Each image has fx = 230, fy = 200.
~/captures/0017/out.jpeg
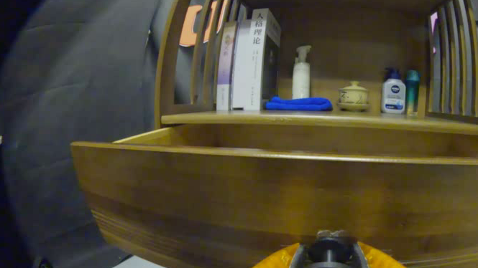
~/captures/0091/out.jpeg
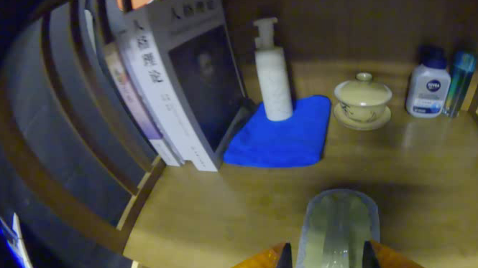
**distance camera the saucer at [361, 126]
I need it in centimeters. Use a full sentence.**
Looking through the camera, the saucer at [361, 126] is about 29.2 cm away.

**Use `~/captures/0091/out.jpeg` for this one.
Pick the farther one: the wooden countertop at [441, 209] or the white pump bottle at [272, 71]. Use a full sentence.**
Of the two, the wooden countertop at [441, 209] and the white pump bottle at [272, 71], the farther is the white pump bottle.

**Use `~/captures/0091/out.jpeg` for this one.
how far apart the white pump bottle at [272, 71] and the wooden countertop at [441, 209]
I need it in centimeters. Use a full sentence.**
Going straight from the white pump bottle at [272, 71] to the wooden countertop at [441, 209] covers 30.1 cm.

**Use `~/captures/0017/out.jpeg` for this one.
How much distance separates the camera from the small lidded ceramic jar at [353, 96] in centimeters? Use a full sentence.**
Measured from the camera, the small lidded ceramic jar at [353, 96] is 48.1 cm away.

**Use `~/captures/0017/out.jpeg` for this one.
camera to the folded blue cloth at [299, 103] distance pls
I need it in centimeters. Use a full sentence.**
In camera coordinates, the folded blue cloth at [299, 103] has a depth of 46.8 cm.

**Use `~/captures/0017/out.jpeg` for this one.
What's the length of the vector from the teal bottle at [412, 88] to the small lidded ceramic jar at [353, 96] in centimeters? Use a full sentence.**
Between the teal bottle at [412, 88] and the small lidded ceramic jar at [353, 96], the distance is 18.0 cm.

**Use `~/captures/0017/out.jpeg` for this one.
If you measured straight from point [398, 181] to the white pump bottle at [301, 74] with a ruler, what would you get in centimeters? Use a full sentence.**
The estimated distance from the white pump bottle at [301, 74] to point [398, 181] is 49.6 cm.

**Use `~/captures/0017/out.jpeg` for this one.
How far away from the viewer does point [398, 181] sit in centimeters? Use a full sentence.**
In camera coordinates, point [398, 181] has a depth of 10.6 cm.

